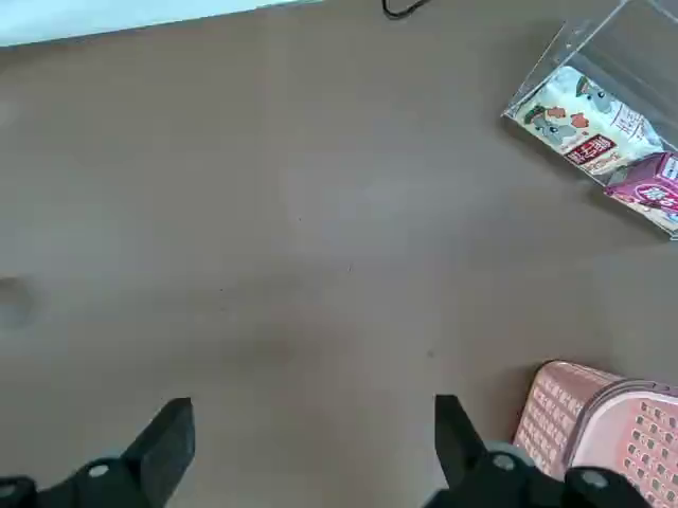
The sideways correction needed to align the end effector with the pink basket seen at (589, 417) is 28.4 cm to the right.
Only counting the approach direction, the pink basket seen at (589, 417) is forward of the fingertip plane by 28.0 cm.
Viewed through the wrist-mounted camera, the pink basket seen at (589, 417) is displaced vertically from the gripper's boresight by 15.8 cm down.
